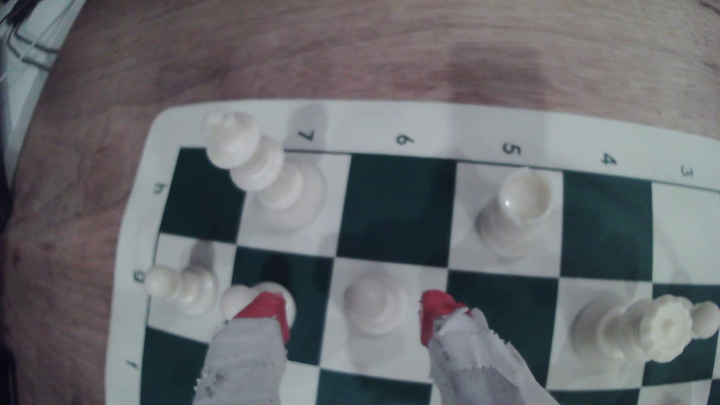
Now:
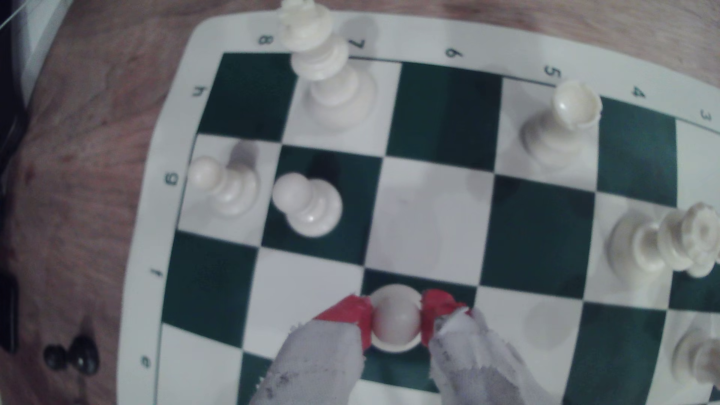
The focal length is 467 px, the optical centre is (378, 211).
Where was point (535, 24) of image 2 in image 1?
[493, 95]
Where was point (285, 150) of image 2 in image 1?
[240, 252]
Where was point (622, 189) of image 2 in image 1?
[589, 271]
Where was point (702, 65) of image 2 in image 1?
[683, 113]
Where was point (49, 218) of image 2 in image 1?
[36, 302]
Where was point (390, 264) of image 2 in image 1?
[344, 364]
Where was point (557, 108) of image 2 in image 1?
[502, 205]
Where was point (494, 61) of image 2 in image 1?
[447, 145]
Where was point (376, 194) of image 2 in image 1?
[328, 295]
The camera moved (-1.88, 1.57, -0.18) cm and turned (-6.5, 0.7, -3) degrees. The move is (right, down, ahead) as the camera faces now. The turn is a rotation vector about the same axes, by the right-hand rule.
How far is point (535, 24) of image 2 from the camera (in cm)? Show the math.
In image 1: (493, 95)
Lens distortion: too large to triangulate
Depth by eye ~ 16.0 cm
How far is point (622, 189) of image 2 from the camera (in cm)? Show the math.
In image 1: (589, 271)
Lens distortion: too large to triangulate
Depth by eye ~ 14.4 cm
